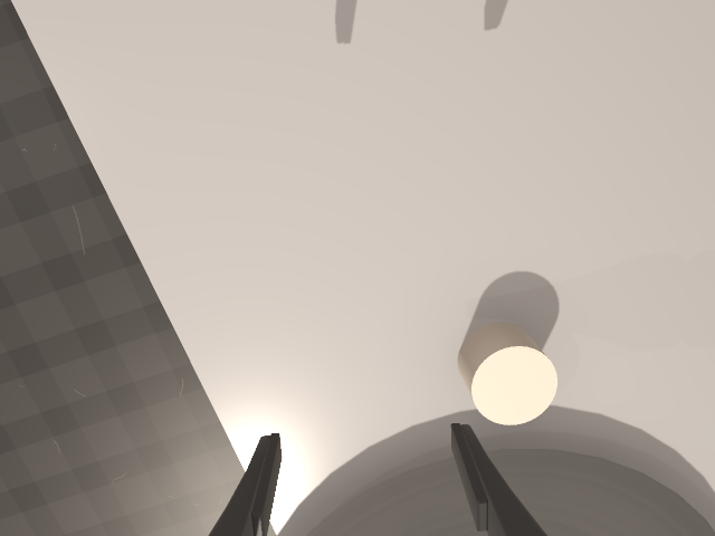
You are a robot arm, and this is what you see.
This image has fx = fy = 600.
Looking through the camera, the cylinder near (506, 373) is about 0.244 metres away.
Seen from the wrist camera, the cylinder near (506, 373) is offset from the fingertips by 0.059 metres right.
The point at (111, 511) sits 0.186 metres from the gripper's fingertips.
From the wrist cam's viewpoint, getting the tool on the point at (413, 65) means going up.
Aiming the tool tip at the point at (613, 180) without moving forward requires 0.106 metres right and 0.055 metres up.
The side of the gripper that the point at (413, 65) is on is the right.
